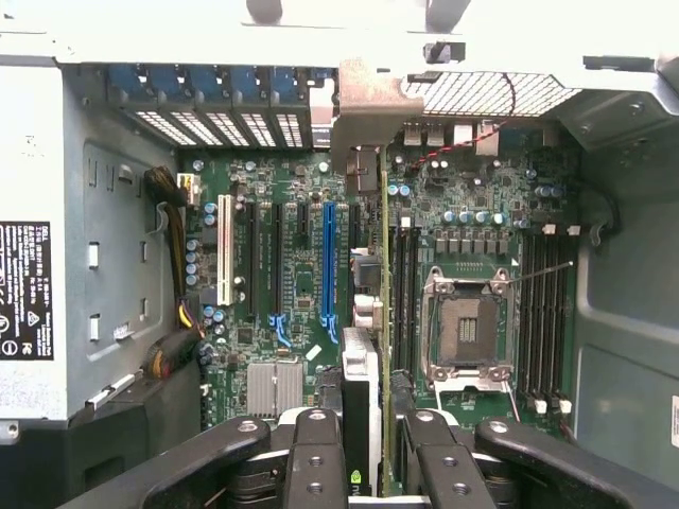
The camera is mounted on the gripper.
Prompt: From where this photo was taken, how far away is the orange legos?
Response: no orange legos in view

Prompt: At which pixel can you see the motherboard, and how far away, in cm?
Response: x=302, y=264, 33.9 cm

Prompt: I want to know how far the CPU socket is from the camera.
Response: about 34.4 cm

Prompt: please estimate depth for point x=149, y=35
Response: about 18.2 cm

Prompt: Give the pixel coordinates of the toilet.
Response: not visible

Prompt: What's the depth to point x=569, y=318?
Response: about 34.8 cm

